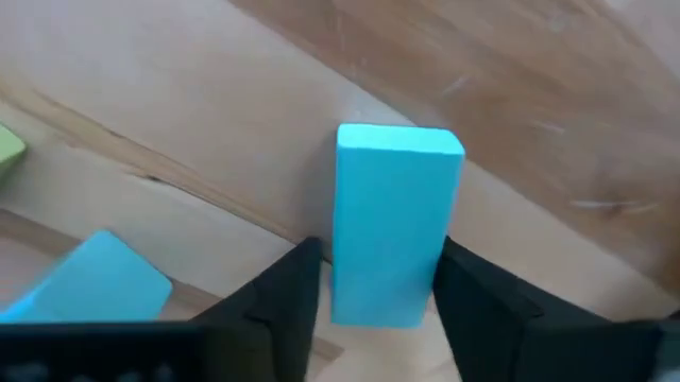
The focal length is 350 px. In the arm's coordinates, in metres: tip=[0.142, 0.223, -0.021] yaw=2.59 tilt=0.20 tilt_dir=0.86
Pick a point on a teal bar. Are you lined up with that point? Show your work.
Teal bar: pixel (392, 216)
Spot straight below the gripper: (380, 250)
Offset right in the image ≈ 0.002 m
Offset up in the image ≈ 0.022 m
Image right, in the arm's axes = (cos(yaw), sin(yaw)) = (cos(2.59), sin(2.59)) = (-0.852, 0.524)
Image up, in the arm's axes = (-sin(yaw), cos(yaw)) = (-0.524, -0.852)
Move = offset right × image right + offset up × image up = 0.002 × (-0.852, 0.524) + 0.022 × (-0.524, -0.852) = (-0.013, -0.018) m
Target = tip + move = (0.142, 0.223) + (-0.013, -0.018) = (0.129, 0.205) m
Distance to move = √((-0.013)² + (-0.018)²) = 0.022 m
Lined up (within 0.02 m)? 0.022 ≥ 0.02, so no
